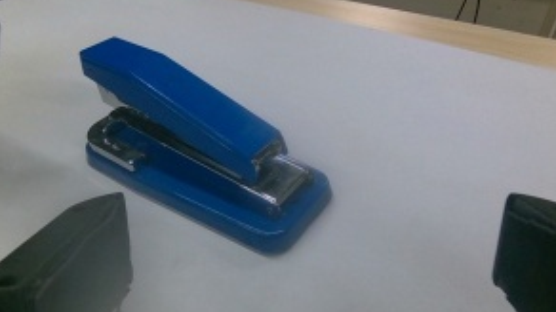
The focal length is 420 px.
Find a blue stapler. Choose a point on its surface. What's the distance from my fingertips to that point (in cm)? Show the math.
Where the fingertips would meet: pixel (306, 208), depth ≈ 11.2 cm
Blue stapler: pixel (179, 143), depth ≈ 19.7 cm
Forward = object depth − fingertip depth = 19.7 − 11.2 = 8.5 cm
Right of the fingertips ≈ -5.3 cm
Down from the fingertips ≈ -2.6 cm
Straight-line distance = √(forward² + right² + down²) = √(8.5² + (-5.3)² + (-2.6)²) = 10.3 cm
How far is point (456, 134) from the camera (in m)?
0.225
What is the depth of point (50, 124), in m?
0.260
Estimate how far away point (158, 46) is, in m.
0.336
